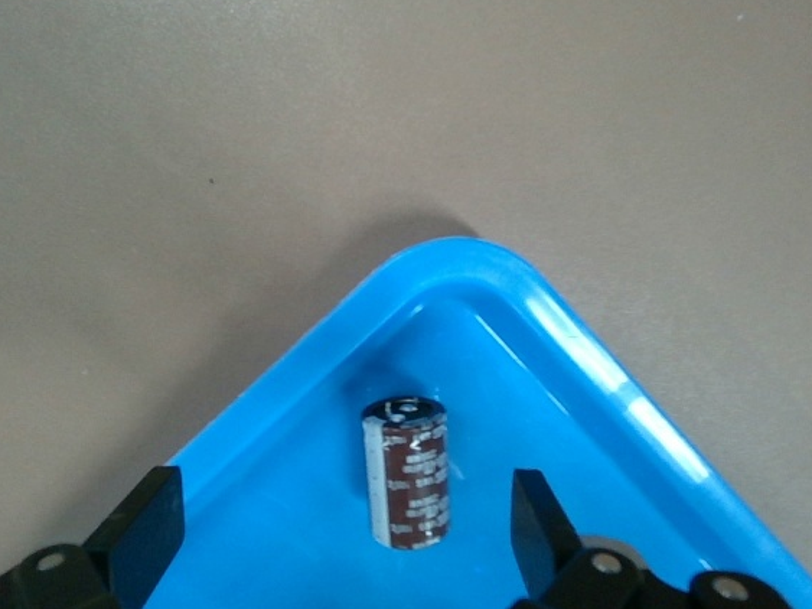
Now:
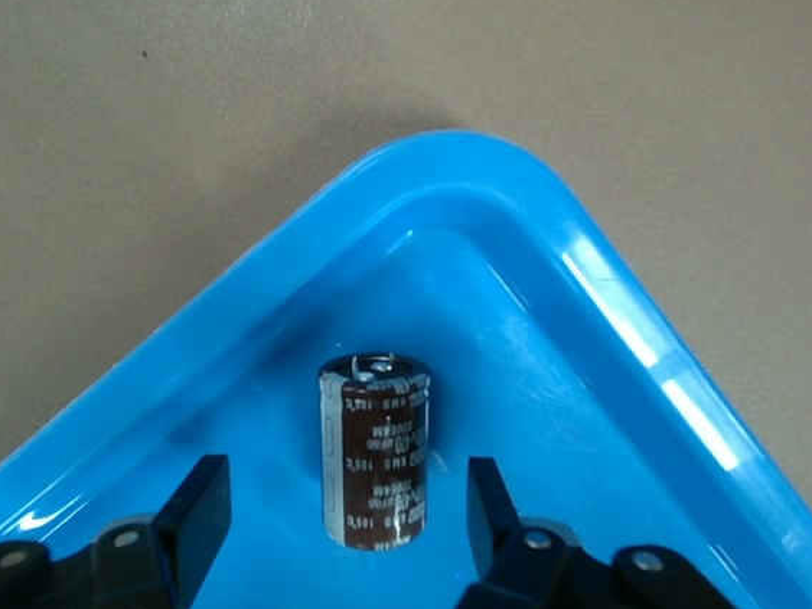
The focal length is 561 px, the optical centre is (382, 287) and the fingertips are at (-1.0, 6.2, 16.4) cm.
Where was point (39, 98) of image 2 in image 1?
[131, 218]
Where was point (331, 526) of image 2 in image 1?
[378, 533]
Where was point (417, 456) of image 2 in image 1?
[441, 475]
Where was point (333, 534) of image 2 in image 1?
[380, 539]
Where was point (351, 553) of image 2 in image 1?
[394, 553]
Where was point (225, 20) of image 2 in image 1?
[272, 153]
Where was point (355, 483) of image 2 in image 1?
[395, 499]
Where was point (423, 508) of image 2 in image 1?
[447, 515]
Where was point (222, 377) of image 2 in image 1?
[289, 422]
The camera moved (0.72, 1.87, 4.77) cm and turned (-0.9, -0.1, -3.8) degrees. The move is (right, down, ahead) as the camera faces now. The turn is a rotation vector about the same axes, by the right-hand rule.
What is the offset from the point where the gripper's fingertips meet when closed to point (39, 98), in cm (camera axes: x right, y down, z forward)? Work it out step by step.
Same point in image 1: (131, 218)
Lens distortion: small
Without the rotation = (131, 218) rotated by (0.9, 0.1, 3.8) degrees = (137, 193)
Parallax in x = 137 - 39 = 98 px
Pixels from centre = 137 - 382 = -245 px
Depth = (focal length * move right - pixels from centre * move ahead) / parallax = (561 * 0.72 - (-245) * 4.77) / 98 = (403.92 - (-1168.65)) / 98 = 1572.57 / 98 = 16.0 cm
Right of the camera: about -9.9 cm
Down from the camera: about -5.5 cm
Offset = (right, down, depth) - fingertips = (-9.9, -5.5, 16.0) - (-1.0, 6.2, 16.4) = (-8.9, -11.7, -0.4) cm
Between the fingers? no
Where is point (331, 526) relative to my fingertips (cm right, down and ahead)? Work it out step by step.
Same point in image 1: (378, 533)
Lens distortion: small
Without the rotation = (378, 533) rotated by (0.9, 0.1, 3.8) degrees = (363, 522)
Parallax in x = 363 - 331 = 32 px
Pixels from centre = 363 - 382 = -19 px
Depth = (focal length * move right - pixels from centre * move ahead) / parallax = (561 * 0.72 - (-19) * 4.77) / 32 = (403.92 - (-90.63)) / 32 = 494.55 / 32 = 15.5 cm
Right of the camera = (x - centre x) * depth / focal length = (331 - 382) * 15.5 / 561 = -1.4 cm
Down from the camera = (y - centre y) * depth / focal length = (526 - 287) * 15.5 / 561 = 6.6 cm
Offset = (right, down, depth) - fingertips = (-1.4, 6.6, 15.5) - (-1.0, 6.2, 16.4) = (-0.4, 0.4, -0.9) cm
Between the fingers? yes
